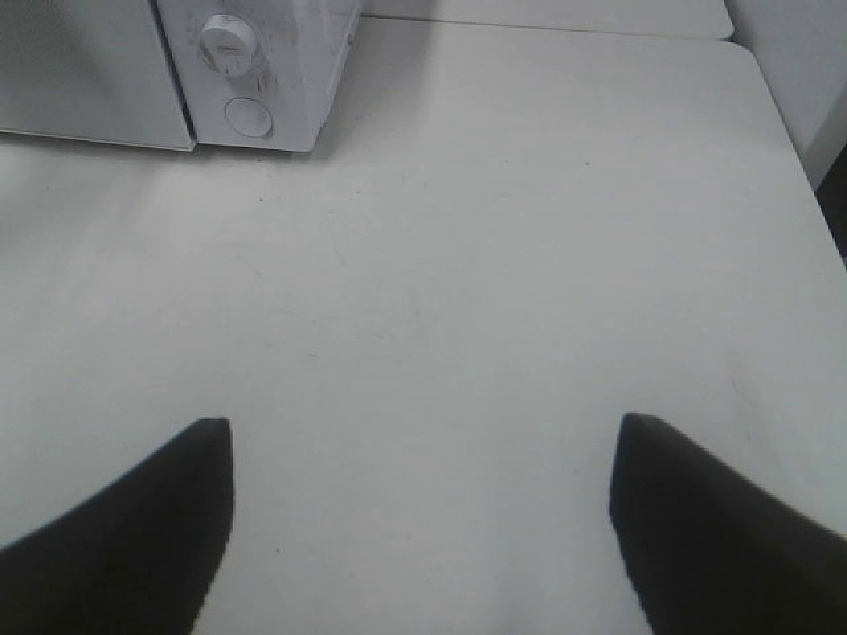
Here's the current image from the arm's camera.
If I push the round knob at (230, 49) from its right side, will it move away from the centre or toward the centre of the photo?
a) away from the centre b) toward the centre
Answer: a)
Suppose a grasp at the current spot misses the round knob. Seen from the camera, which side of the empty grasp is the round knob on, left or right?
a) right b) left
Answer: b)
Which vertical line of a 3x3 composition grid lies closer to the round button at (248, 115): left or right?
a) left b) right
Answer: a)
